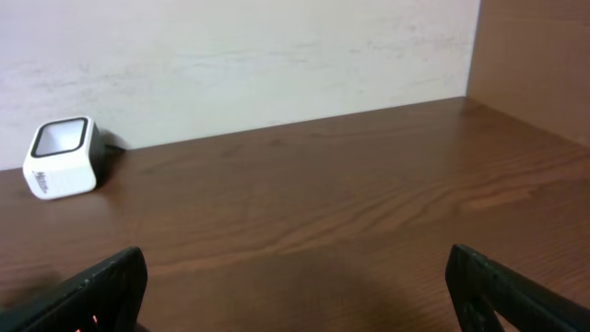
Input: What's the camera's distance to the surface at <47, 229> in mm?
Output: Looks like 394mm.
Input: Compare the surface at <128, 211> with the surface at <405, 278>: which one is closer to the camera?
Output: It's the surface at <405, 278>.
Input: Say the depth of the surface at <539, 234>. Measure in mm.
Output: 306mm or so.
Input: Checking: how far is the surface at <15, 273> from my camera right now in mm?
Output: About 332mm from the camera.
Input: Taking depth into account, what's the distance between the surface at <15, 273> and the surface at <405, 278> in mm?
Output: Approximately 419mm.
